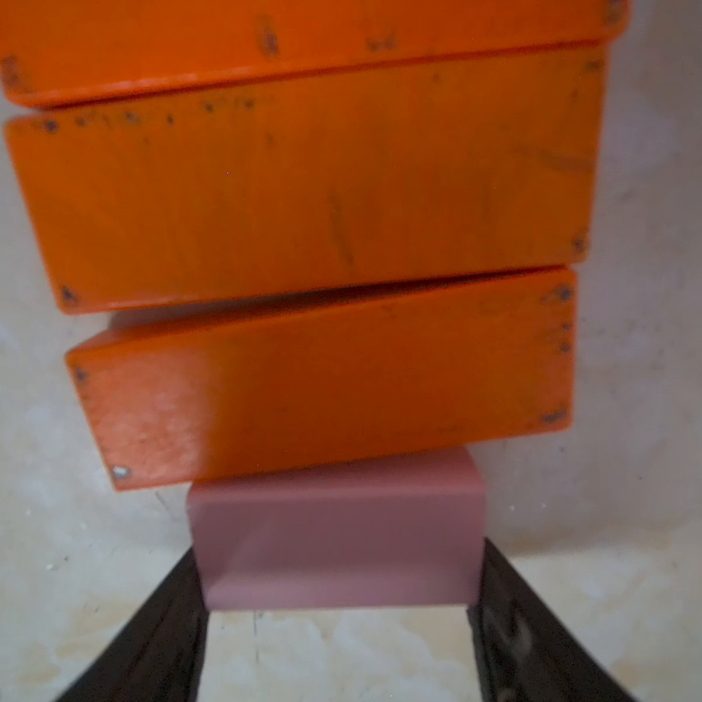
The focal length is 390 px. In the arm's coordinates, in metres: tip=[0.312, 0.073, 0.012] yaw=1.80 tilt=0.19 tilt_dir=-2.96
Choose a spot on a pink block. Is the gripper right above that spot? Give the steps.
Pink block: pixel (336, 510)
Spot straight below the gripper: (328, 572)
Error right in the picture ≈ 0.002 m
Error up in the picture ≈ 0.025 m
Picture right, in the arm's axes = (cos(yaw), sin(yaw)) = (cos(1.80), sin(1.80)) = (-0.227, 0.974)
Picture up, in the arm's axes = (-sin(yaw), cos(yaw)) = (-0.974, -0.227)
Move = error right · picture right + error up · picture up = 0.002 · (-0.227, 0.974) + 0.025 · (-0.974, -0.227) = (-0.025, -0.004) m
Goal = tip + move = (0.312, 0.073) + (-0.025, -0.004) = (0.287, 0.069) m
Length of the move = √((-0.025)² + (-0.004)²) = 0.025 m
Lined up (within 0.02 m)? 0.025 ≥ 0.02, so no
